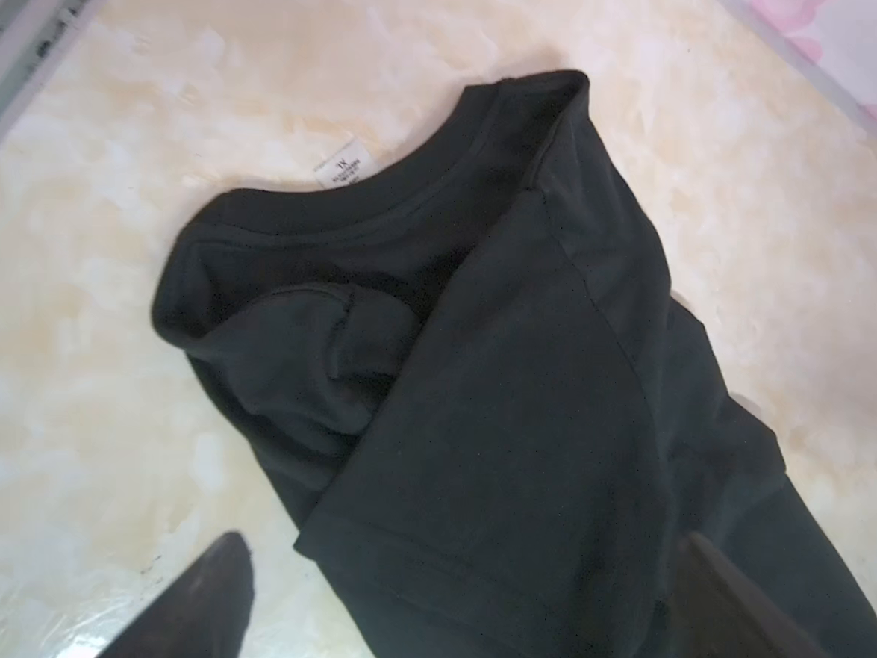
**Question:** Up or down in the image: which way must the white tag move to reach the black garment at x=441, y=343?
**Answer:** down

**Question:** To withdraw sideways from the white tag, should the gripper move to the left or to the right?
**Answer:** right

